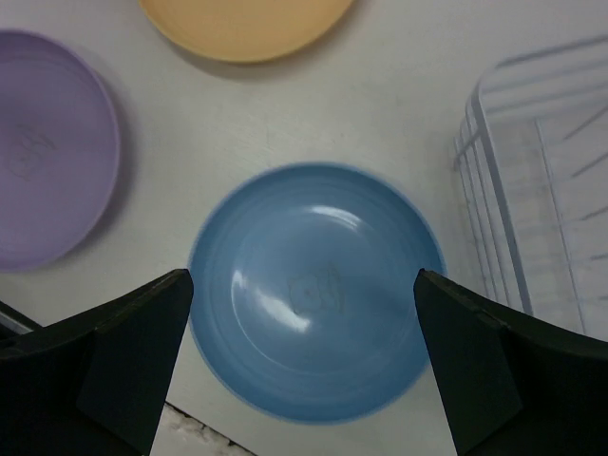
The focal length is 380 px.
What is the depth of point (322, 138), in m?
0.305
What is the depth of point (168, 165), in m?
0.315
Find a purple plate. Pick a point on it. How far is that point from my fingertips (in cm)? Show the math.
Where the fingertips would meet: pixel (300, 279), depth ~ 14.9 cm
Purple plate: pixel (60, 137), depth ~ 31.9 cm
Forward = object depth - fingertip depth = 31.9 - 14.9 = 17.0 cm
Right of the fingertips ~ -20.7 cm
Down from the fingertips ~ -9.8 cm
Straight-line distance = sqrt(forward**2 + right**2 + down**2) = sqrt(17.0**2 + (-20.7)**2 + (-9.8)**2) = 28.5 cm
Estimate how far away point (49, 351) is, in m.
0.071
